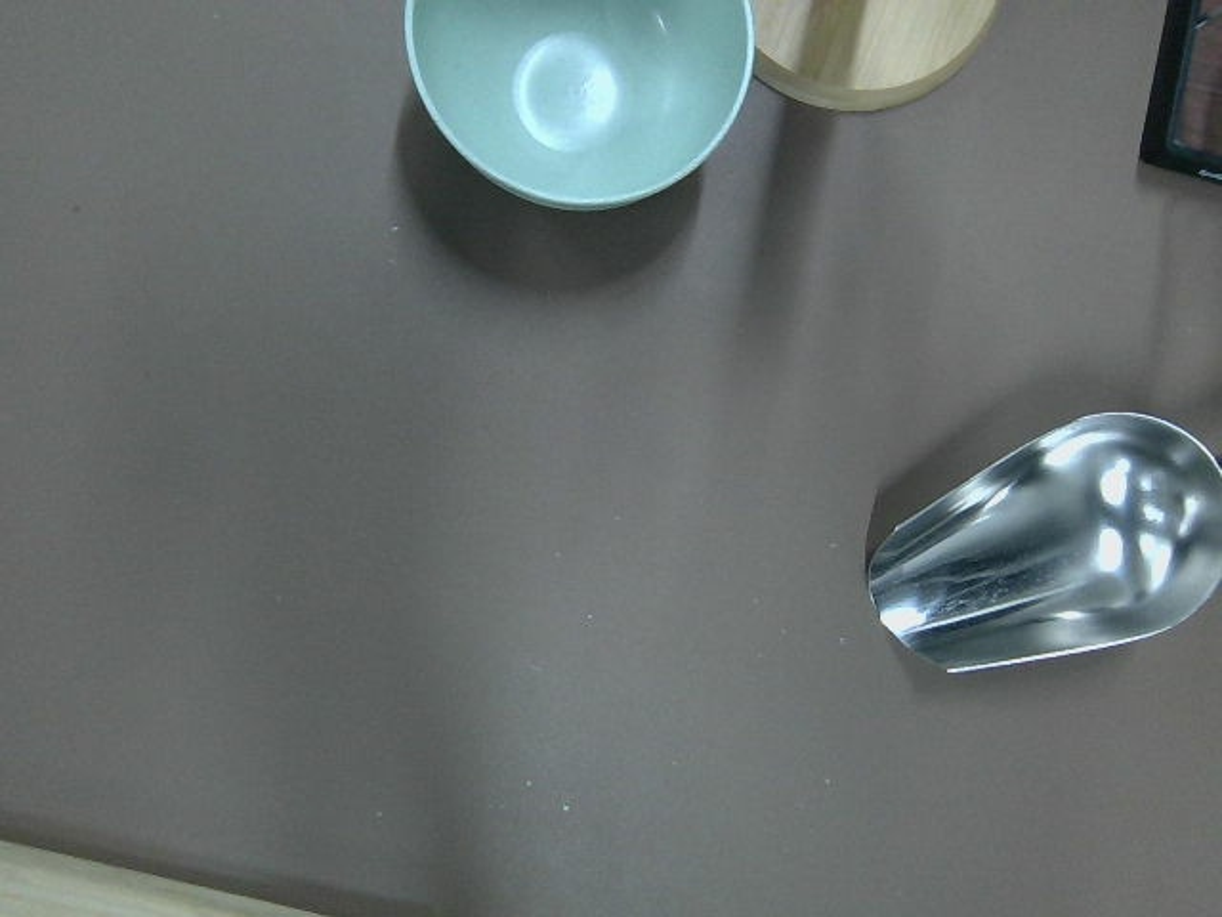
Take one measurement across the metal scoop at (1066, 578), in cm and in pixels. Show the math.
True size: about 9.4 cm
Opposite edges: (1010, 454), (1097, 648)
Size in pixels = sqrt((1097 - 1010)^2 + (648 - 454)^2) = 213 px
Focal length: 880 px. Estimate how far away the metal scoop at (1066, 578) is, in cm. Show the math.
Distance = focal length * true size / size in pixels = 880 * 9.4 / 213 = 38.8 cm
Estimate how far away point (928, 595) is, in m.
0.395
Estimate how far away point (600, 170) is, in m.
0.379
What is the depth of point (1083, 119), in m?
0.419
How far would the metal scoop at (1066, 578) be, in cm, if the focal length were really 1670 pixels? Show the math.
Distance = focal length * true size / size in pixels = 1670 * 9.4 / 213 = 73.7 cm
